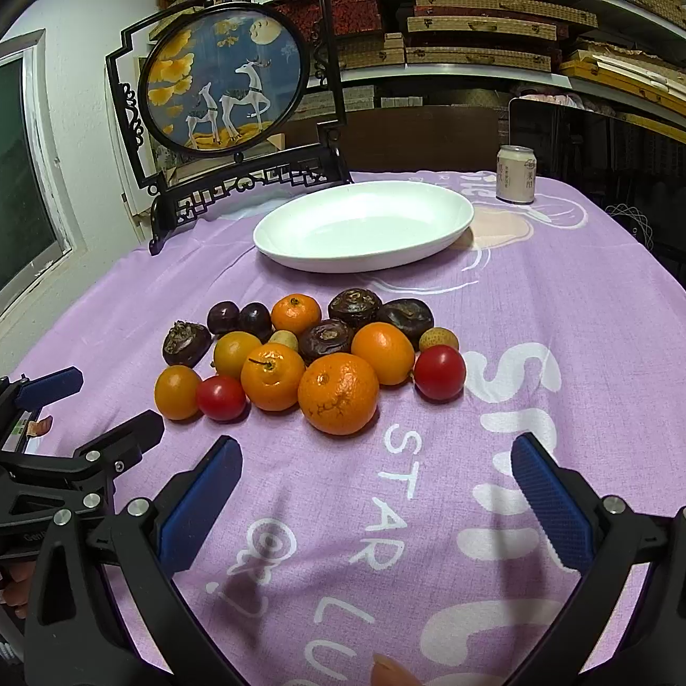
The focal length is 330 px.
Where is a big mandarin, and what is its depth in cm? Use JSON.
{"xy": [339, 387], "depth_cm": 16.2}
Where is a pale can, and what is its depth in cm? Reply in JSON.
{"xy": [515, 160], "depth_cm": 40.1}
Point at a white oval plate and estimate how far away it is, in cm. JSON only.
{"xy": [371, 225], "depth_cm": 39.0}
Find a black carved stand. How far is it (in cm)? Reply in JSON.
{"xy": [307, 165], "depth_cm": 52.8}
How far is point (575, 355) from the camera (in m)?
0.197
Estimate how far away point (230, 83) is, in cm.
37.4
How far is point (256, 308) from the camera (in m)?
0.237
